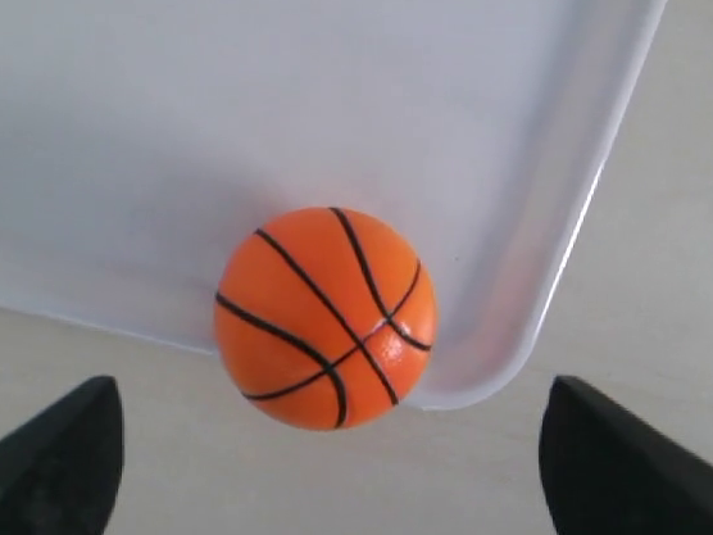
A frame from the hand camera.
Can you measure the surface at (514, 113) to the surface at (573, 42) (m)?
0.027 m
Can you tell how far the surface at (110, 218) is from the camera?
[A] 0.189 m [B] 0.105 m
A
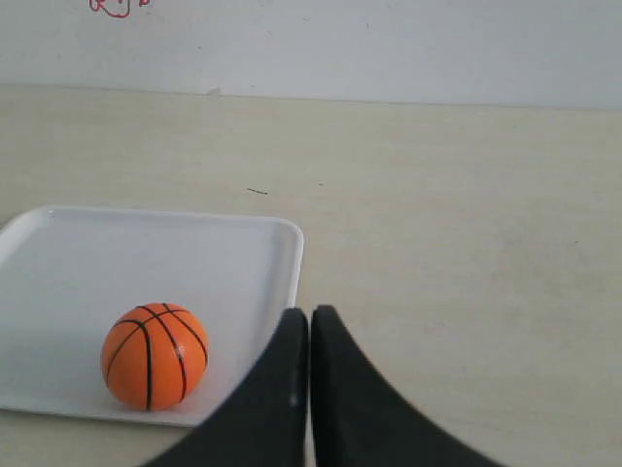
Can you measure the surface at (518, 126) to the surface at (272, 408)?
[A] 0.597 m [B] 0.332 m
A
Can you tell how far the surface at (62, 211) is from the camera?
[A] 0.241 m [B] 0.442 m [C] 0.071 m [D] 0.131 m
B
